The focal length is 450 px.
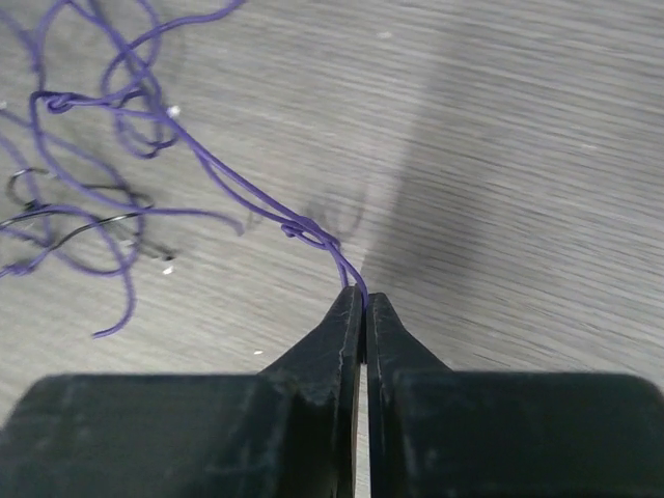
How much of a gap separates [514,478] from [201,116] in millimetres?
160

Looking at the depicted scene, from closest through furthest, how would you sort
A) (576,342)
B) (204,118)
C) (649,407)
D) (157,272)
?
(649,407) < (576,342) < (204,118) < (157,272)

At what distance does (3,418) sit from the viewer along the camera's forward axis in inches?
9.90

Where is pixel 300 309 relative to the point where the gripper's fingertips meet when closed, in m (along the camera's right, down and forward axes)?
(-0.022, 0.006, 0.024)

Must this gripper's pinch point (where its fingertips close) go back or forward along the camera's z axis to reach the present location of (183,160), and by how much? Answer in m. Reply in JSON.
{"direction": "forward", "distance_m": 0.023}

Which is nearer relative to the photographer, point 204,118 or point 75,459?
point 75,459

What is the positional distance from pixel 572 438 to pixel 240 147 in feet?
0.491

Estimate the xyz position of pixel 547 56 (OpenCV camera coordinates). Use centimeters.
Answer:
(6.2, -5.5, 12.3)

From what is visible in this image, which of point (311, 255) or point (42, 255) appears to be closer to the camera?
point (311, 255)

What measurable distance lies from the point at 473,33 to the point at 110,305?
18.0cm

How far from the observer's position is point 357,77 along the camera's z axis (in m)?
0.142

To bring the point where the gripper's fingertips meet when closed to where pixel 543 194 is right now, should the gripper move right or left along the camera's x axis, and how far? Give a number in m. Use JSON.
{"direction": "right", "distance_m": 0.055}

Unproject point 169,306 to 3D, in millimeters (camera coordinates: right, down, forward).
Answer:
(-67, 24, 193)

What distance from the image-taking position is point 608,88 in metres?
0.120

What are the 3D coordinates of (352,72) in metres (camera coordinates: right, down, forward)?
(0.007, -0.056, 0.142)

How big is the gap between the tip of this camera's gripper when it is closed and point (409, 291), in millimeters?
18

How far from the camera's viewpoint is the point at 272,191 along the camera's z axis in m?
0.163

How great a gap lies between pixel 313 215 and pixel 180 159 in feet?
0.183

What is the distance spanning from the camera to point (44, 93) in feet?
0.607

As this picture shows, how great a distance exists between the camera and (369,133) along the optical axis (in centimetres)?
14.6

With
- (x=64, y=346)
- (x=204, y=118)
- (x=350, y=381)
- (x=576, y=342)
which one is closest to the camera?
(x=350, y=381)

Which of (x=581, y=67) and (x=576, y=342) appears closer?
(x=581, y=67)

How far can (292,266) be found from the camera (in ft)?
0.553

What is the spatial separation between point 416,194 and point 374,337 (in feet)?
0.202

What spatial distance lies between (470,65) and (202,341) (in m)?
0.147

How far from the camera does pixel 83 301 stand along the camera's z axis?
0.685ft

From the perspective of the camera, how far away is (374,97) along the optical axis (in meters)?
0.142
